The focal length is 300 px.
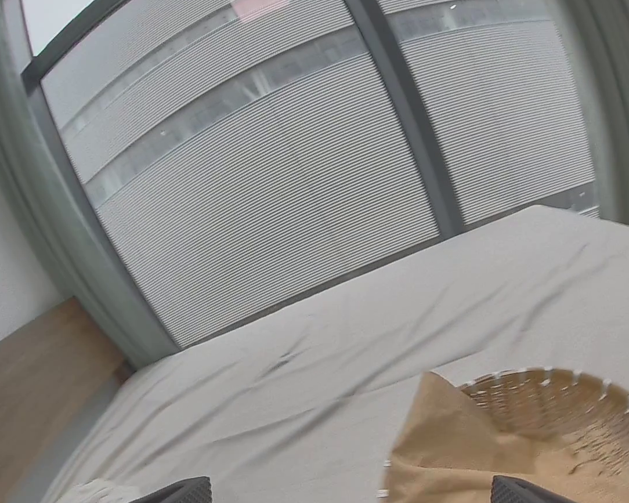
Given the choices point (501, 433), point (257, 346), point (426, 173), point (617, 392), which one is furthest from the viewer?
point (426, 173)

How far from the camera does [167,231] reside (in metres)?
1.273

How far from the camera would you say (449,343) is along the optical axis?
48.9 cm

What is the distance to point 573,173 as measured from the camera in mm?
996

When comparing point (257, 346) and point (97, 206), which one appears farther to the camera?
point (97, 206)

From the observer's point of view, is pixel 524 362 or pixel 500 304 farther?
pixel 500 304

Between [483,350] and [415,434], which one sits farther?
[483,350]

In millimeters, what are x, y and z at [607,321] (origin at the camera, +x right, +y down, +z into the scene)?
(464, 81, 337)

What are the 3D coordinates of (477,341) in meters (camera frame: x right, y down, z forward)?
(0.283, 0.146, 0.456)

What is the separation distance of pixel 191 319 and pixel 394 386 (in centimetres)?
112.8

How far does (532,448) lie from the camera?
0.229 metres

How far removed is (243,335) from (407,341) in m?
0.689

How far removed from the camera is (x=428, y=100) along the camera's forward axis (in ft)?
3.362

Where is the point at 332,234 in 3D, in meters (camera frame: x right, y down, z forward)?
(0.071, -0.072, 1.239)

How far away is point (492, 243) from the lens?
839 millimetres

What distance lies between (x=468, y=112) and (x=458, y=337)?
90.9cm

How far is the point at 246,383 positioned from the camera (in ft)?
2.283

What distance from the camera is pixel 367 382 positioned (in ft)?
1.614

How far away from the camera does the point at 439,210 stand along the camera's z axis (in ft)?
3.738

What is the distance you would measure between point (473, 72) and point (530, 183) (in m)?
0.475

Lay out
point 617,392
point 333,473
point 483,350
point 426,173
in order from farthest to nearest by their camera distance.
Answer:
1. point 426,173
2. point 483,350
3. point 333,473
4. point 617,392

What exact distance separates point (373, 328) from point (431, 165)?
0.690 meters

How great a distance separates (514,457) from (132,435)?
3.103 ft
